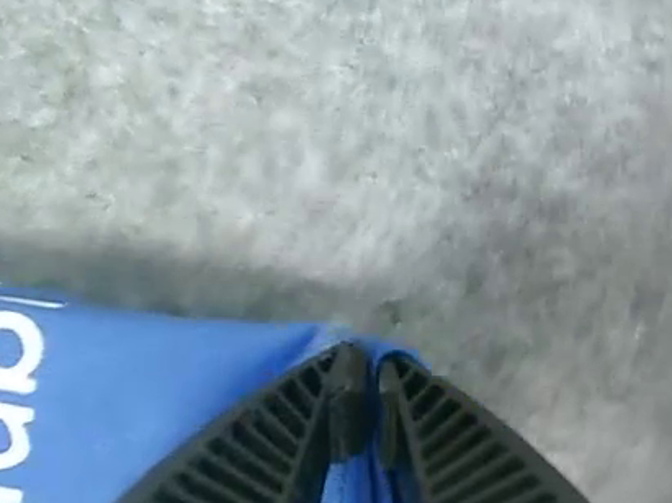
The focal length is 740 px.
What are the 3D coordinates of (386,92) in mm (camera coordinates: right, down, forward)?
(11, -34, 155)

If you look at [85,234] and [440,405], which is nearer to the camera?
[440,405]

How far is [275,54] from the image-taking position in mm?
156

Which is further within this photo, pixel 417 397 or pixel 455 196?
pixel 455 196

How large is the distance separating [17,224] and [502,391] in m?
0.11

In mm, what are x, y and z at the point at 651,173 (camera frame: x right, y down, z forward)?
(67, -17, 151)

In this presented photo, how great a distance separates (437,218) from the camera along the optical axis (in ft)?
0.51

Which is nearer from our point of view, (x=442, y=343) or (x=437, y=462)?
(x=437, y=462)

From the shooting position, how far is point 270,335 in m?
0.14

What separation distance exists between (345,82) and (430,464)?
0.09 meters

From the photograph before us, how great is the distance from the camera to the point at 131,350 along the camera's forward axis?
13.8cm

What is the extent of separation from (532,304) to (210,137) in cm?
7.6

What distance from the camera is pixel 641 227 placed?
15.2 centimetres

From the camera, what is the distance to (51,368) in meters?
0.14

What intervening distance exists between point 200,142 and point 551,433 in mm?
97

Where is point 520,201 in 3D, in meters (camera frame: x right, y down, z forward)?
(0.039, -0.011, 0.153)

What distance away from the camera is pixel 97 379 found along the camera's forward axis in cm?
13.8

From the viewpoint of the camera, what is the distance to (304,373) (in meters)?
0.12

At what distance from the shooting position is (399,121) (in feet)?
0.51
